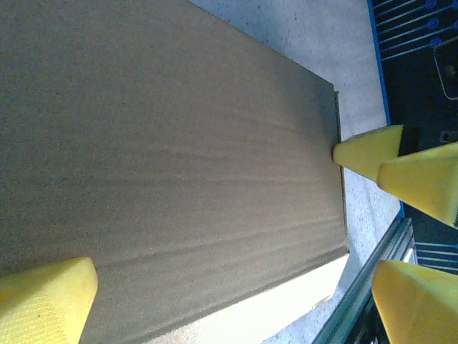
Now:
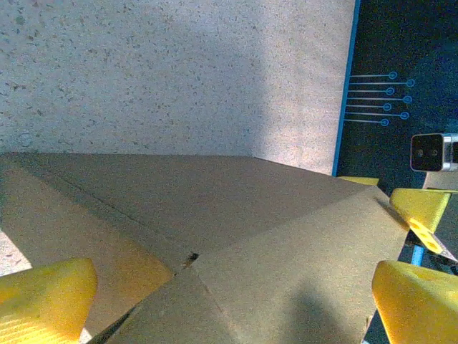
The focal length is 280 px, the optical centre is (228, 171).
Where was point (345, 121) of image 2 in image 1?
[383, 61]
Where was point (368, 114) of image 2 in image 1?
[409, 42]
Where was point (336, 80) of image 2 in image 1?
[359, 11]
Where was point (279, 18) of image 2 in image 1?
out of view
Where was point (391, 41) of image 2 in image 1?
out of view
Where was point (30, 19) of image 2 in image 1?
out of view
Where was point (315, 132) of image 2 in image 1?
[354, 74]
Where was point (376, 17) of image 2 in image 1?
out of view
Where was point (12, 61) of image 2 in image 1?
out of view
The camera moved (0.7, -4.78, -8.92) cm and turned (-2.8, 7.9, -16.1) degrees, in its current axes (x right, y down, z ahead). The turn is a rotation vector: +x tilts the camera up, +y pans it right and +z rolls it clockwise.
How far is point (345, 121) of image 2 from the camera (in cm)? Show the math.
In image 1: (383, 61)
Lens distortion: small
Without the rotation = (383, 61) rotated by (2.8, -7.9, 16.1) degrees = (363, 93)
Disparity in y = 93 − 121 = -28 px
Pixels from centre = 93 − 171 = -78 px
Depth = (focal length × move down − pixels from centre × move ahead) / disparity = (280 × (-4.78) − (-78) × (-8.92)) / (-28) = (-1338.4 − 695.76) / (-28) = -2034.16 / (-28) = 72.6 cm
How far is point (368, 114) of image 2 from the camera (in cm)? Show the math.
In image 1: (409, 42)
Lens distortion: small
Without the rotation = (409, 42) rotated by (2.8, -7.9, 16.1) degrees = (389, 84)
Disparity in y = 84 − 114 = -30 px
Pixels from centre = 84 − 171 = -87 px
Depth = (focal length × move down − pixels from centre × move ahead) / disparity = (280 × (-4.78) − (-87) × (-8.92)) / (-30) = (-1338.4 − 776.04) / (-30) = -2114.44 / (-30) = 70.5 cm
